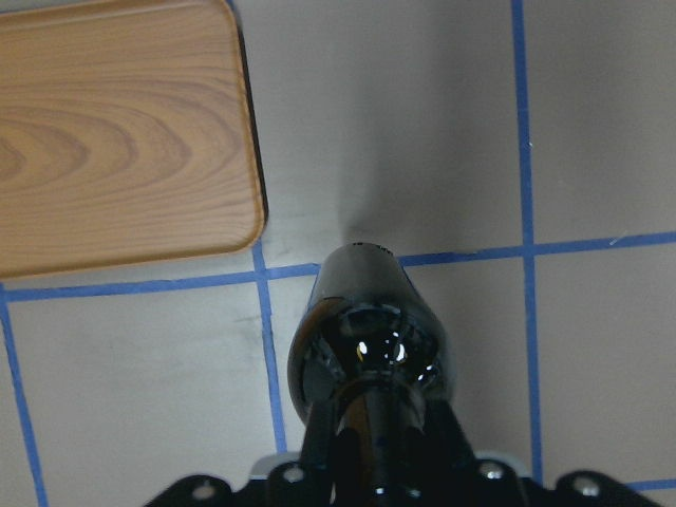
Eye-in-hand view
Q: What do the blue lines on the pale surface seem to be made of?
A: They seem to be made of strips of adhesive tape.
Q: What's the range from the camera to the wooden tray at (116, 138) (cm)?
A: 42.4
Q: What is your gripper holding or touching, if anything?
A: A dark, shiny, bottle-like object
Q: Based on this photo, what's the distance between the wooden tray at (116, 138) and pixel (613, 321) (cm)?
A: 47.3
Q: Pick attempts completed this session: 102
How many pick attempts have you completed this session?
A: I have completed 102 pick attempts this session.
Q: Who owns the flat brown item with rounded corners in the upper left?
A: I can't tell from the photo who owns it.
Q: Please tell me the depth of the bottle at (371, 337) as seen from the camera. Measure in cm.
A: 19.3
